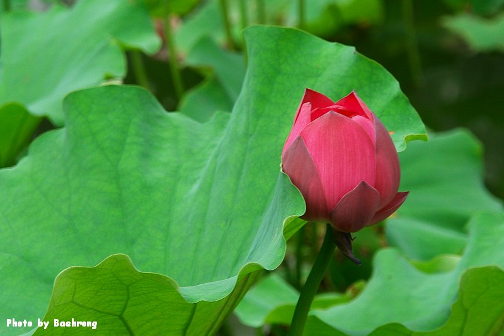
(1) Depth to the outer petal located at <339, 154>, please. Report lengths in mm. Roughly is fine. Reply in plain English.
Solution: That's 692 millimeters.
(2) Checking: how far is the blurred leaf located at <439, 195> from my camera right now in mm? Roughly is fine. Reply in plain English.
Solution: Around 1348 millimeters.
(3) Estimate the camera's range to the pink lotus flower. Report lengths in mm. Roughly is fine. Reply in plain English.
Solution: It's 691 millimeters away.
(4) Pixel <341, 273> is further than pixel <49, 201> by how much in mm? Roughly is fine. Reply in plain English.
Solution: Around 502 millimeters, I think.
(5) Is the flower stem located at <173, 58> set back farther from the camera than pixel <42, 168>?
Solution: yes
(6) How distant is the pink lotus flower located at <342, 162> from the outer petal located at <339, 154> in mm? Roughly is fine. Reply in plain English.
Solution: They're about 6 millimeters apart.
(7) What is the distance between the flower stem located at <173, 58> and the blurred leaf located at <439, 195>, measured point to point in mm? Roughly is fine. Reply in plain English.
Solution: It's about 499 millimeters.
